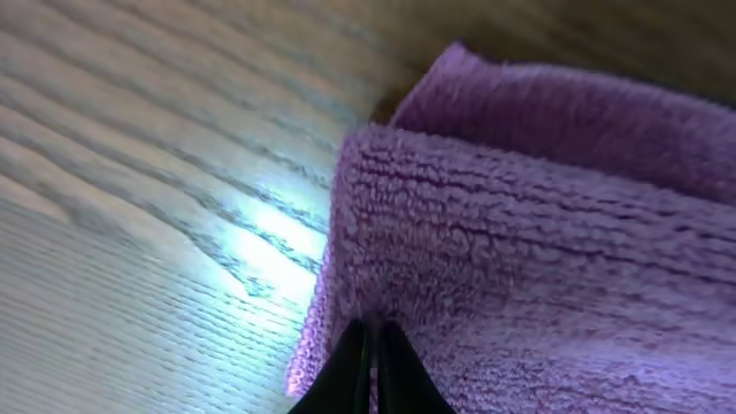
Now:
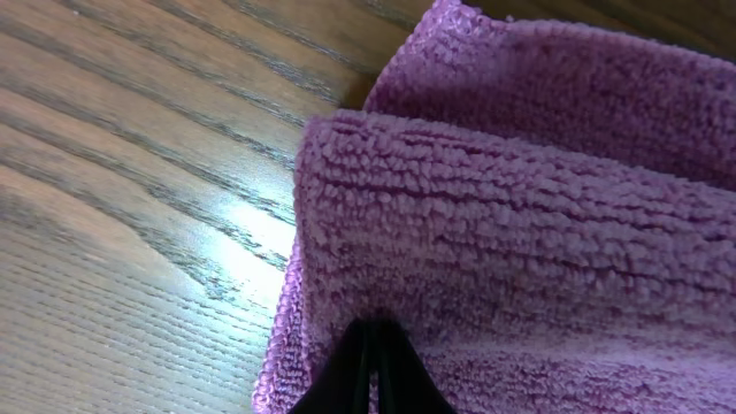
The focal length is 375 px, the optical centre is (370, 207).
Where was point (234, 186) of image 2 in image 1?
[272, 199]
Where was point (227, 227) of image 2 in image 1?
[265, 233]
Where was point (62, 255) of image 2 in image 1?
[125, 257]
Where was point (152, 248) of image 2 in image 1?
[201, 251]
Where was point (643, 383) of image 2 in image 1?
[630, 374]
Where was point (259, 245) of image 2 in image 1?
[292, 249]
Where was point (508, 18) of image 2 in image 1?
[504, 63]
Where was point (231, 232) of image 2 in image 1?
[269, 238]
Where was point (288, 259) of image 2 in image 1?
[318, 262]
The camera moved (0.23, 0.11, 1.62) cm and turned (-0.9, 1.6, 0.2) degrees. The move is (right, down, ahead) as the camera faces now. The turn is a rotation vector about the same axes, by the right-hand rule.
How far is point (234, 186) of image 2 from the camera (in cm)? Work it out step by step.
Same point in image 1: (272, 199)
Lens distortion: small
Without the rotation = (272, 199) rotated by (0.9, -1.6, -0.2) degrees = (261, 193)
Parallax in x = 261 - 234 = 27 px
Pixels from centre = 261 - 370 = -109 px
Depth = (focal length * move right - pixels from centre * move ahead) / parallax = (375 * 0.23 - (-109) * 1.62) / 27 = (86.25 - (-176.58)) / 27 = 262.83 / 27 = 9.7 cm
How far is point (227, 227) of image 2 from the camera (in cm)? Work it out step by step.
Same point in image 1: (265, 233)
Lens distortion: small
Without the rotation = (265, 233) rotated by (0.9, -1.6, -0.2) degrees = (254, 228)
Parallax in x = 254 - 227 = 27 px
Pixels from centre = 254 - 370 = -116 px
Depth = (focal length * move right - pixels from centre * move ahead) / parallax = (375 * 0.23 - (-116) * 1.62) / 27 = (86.25 - (-187.92)) / 27 = 274.17 / 27 = 10.2 cm
